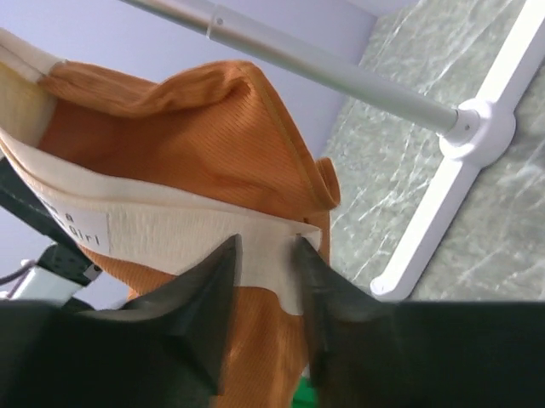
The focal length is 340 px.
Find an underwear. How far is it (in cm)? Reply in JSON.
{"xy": [150, 172], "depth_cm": 17.4}
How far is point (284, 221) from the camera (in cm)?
15.4
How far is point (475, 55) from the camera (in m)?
0.352
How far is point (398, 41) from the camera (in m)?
0.551
